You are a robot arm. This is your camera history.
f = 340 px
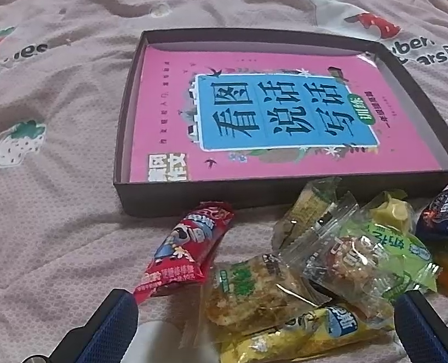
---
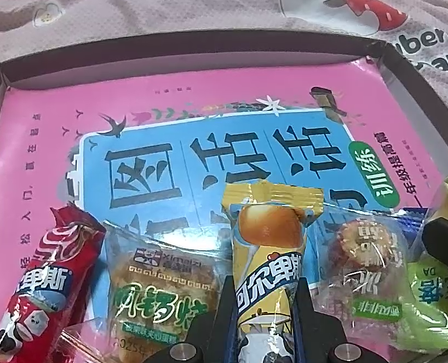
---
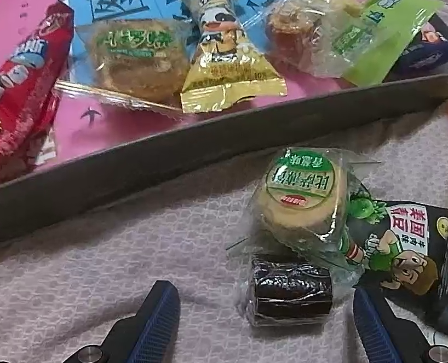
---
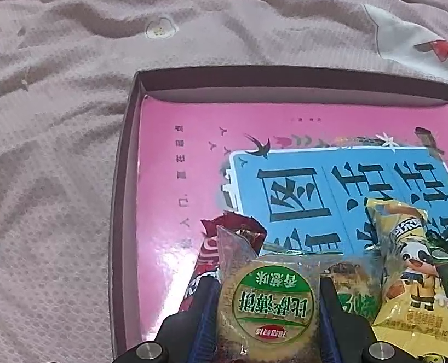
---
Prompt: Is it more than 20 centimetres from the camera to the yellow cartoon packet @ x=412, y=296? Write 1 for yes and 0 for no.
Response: 0

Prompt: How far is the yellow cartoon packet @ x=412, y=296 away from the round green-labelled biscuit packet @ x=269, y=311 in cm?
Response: approx. 5.7 centimetres

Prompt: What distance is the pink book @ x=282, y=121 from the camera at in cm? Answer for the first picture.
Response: approx. 30.4 centimetres

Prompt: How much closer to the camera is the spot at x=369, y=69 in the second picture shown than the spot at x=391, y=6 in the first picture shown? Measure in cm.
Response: 25.6 centimetres

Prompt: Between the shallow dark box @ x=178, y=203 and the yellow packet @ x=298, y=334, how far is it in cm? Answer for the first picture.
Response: approx. 11.7 centimetres

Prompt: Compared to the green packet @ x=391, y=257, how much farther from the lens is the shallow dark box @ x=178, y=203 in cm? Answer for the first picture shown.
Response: approx. 6.7 centimetres

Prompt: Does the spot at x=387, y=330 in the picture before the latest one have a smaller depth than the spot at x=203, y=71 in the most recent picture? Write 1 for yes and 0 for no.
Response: 1

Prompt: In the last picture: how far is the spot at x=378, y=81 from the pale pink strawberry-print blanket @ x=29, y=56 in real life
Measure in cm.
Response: approx. 29.8 centimetres

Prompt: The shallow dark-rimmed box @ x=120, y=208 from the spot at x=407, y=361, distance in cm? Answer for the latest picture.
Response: approx. 13.4 centimetres

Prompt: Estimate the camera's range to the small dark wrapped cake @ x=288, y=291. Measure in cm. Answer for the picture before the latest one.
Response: approx. 10.9 centimetres

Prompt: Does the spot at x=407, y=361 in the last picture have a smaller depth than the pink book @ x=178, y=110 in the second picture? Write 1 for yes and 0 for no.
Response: 1

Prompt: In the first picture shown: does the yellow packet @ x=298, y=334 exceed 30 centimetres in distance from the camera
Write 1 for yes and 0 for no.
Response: 0

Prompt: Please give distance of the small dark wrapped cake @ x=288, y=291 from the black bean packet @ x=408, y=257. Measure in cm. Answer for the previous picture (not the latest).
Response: approx. 5.3 centimetres

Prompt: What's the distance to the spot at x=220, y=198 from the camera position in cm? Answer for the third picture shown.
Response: approx. 13.8 centimetres

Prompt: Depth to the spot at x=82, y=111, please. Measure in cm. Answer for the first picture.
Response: approx. 30.0 centimetres

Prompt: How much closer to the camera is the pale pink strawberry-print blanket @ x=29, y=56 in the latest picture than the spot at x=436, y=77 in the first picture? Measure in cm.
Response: 12.8 centimetres

